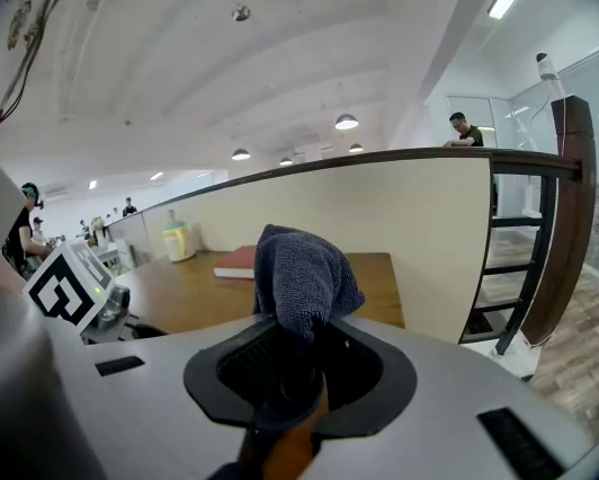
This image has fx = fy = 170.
1. How far would I have to move to get from the spot at (343, 174) to the cloth at (297, 270) in a straight line? Measure in meters. Roughly is fine.
0.4
2. Depth estimate for the spot at (148, 177), please. Measure in meters. Roughly is fine.
3.9
3. checking depth order, the spot at (199, 170) or the cloth at (297, 270) nearer the camera?
cloth at (297, 270)
4. Based on this photo, what's the distance between the spot at (240, 242) and the spot at (199, 170)? Measure in meters. Roughly is fine.
5.3
5. The spot at (337, 234) and the spot at (240, 242): which is further from the camera?
spot at (240, 242)
6. How far is the spot at (337, 234) to the spot at (324, 77)? Measure in meters. Roughly is fine.
4.2
7. Which one is less deep in the scene, the spot at (266, 97) or the spot at (324, 77)?
spot at (324, 77)
